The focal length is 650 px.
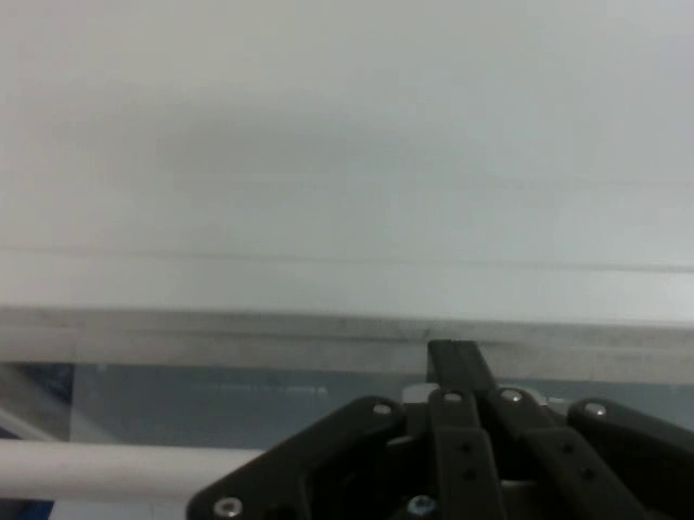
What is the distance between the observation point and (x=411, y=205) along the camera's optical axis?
0.741 ft

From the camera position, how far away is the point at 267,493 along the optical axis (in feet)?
0.341

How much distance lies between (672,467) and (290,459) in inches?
2.77

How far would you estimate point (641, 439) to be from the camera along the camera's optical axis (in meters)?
0.126

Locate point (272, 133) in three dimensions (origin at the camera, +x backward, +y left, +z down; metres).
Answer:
(-0.243, 0.028, -0.047)

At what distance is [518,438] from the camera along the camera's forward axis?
0.392 ft

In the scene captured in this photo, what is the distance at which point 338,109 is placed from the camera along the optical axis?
239 millimetres

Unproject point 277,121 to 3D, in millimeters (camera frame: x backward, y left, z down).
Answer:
(-243, 26, -51)

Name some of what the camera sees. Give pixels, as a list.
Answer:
- handle bar [108,466]

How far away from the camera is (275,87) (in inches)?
9.56

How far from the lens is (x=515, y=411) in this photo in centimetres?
13.1

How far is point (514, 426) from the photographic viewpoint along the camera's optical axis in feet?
0.409
